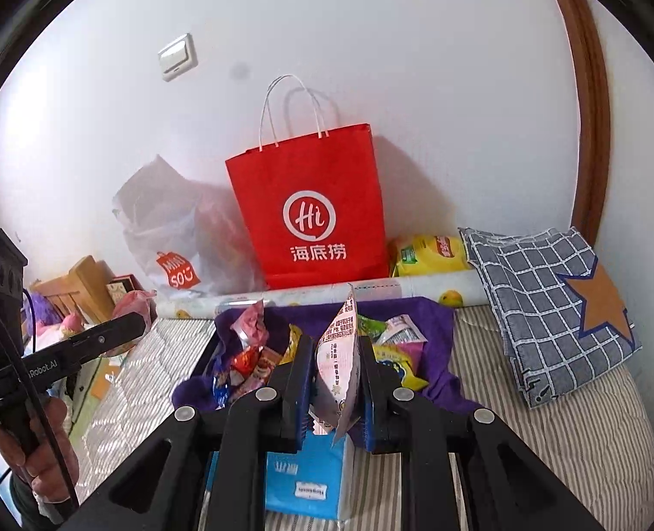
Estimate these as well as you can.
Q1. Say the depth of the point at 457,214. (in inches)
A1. roughly 18.5in

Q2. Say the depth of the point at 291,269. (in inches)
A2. roughly 18.5in

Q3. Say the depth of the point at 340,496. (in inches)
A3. roughly 6.0in

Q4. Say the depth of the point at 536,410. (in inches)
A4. roughly 7.9in

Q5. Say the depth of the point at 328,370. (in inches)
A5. roughly 3.7in

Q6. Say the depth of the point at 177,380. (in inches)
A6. roughly 14.1in

